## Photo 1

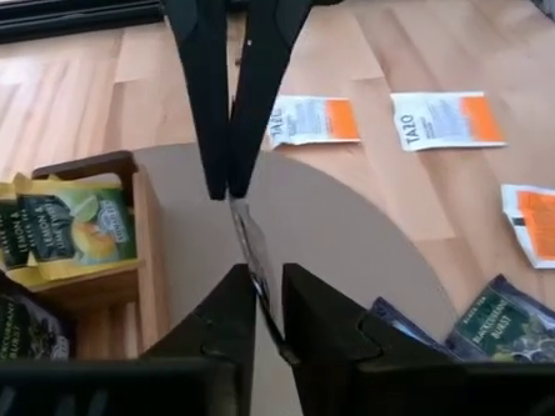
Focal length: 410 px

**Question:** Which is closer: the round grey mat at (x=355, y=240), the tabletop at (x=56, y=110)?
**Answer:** round grey mat

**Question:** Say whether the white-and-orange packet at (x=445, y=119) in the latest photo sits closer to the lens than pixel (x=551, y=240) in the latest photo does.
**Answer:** No.

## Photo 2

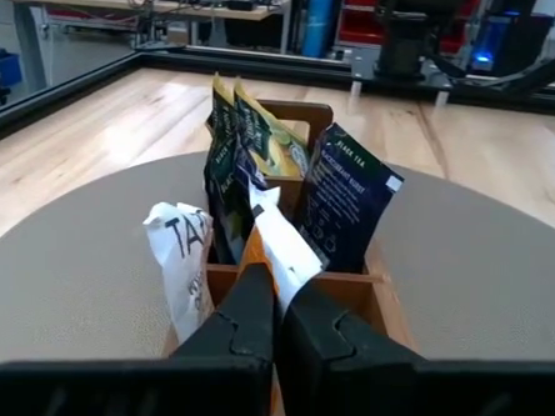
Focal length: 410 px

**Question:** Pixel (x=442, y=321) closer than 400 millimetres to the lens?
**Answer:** Yes.

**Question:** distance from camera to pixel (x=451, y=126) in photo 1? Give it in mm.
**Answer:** 365

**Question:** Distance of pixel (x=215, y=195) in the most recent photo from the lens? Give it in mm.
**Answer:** 157

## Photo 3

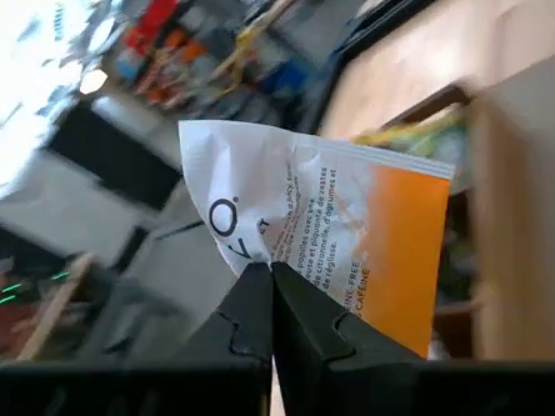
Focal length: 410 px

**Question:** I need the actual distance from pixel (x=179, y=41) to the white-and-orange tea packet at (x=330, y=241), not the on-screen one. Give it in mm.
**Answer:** 2932

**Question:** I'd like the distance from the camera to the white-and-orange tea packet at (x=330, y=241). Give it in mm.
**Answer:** 114

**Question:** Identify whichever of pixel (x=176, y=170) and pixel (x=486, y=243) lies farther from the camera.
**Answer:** pixel (x=176, y=170)

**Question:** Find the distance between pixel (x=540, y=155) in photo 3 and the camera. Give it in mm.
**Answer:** 282

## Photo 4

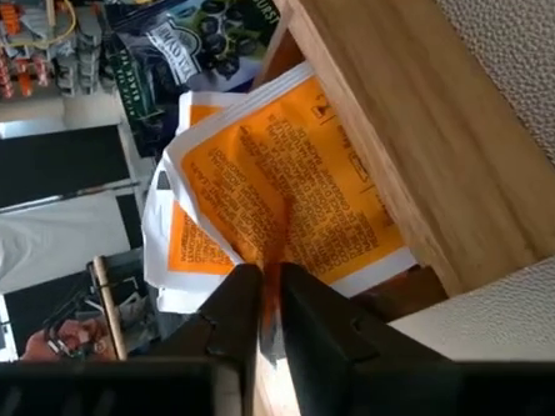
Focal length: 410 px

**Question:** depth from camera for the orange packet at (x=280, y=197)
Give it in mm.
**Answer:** 110

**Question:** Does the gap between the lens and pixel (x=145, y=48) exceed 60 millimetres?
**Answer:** Yes.

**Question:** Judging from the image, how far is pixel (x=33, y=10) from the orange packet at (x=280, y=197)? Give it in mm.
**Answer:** 2831

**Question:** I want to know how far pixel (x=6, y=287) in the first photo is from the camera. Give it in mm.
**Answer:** 195

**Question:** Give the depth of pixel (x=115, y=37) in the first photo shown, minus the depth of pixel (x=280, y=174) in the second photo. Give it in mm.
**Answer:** 244

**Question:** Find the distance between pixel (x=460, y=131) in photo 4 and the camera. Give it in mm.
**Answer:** 101

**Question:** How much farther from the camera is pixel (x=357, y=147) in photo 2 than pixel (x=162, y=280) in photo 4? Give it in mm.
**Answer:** 44

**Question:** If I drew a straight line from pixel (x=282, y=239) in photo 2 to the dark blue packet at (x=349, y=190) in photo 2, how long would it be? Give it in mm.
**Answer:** 76

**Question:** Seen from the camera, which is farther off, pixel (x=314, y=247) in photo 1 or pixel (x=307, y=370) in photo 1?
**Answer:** pixel (x=314, y=247) in photo 1

